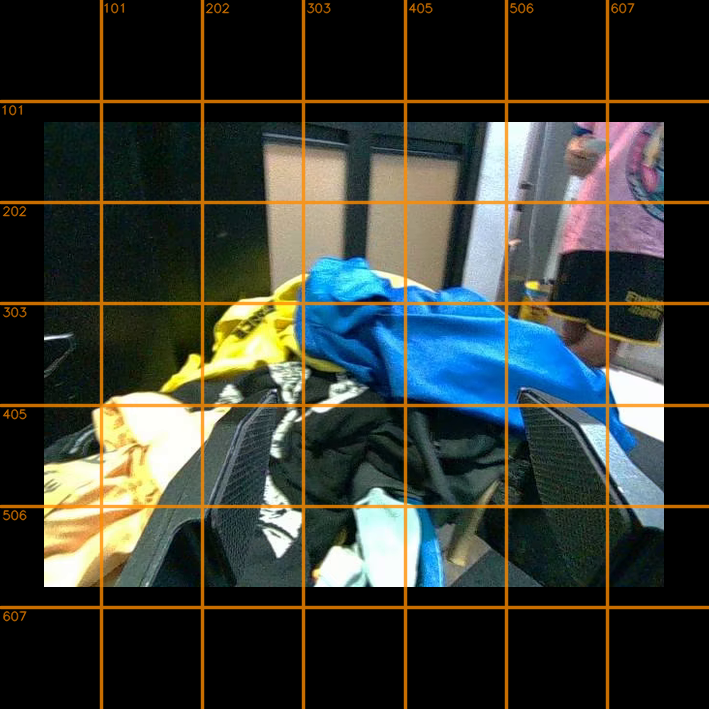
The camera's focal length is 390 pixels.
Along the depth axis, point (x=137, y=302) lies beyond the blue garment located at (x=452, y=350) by 8.3 centimetres.
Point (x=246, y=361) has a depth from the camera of 36.4 centimetres.
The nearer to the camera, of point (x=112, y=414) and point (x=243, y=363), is point (x=112, y=414).
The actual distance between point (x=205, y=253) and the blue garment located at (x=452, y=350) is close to 28.5 centimetres.
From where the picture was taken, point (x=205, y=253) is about 42.1 centimetres away.
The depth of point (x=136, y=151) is 34.7 centimetres.
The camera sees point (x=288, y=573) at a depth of 25.5 centimetres.
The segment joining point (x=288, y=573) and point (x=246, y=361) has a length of 18.3 centimetres.
